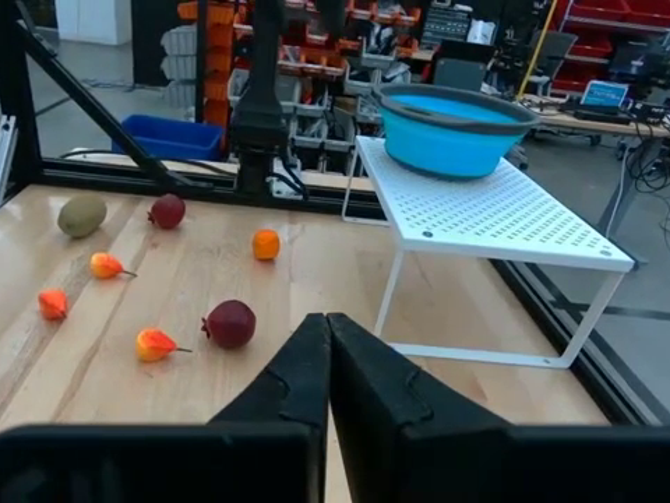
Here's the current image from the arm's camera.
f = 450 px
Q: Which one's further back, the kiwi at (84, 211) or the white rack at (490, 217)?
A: kiwi
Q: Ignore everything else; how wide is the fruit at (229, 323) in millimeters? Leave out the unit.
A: 46
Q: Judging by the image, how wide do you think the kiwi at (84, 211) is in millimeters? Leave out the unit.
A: 68
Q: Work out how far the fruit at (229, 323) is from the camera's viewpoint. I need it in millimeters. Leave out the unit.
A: 432
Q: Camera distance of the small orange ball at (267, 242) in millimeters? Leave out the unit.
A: 588
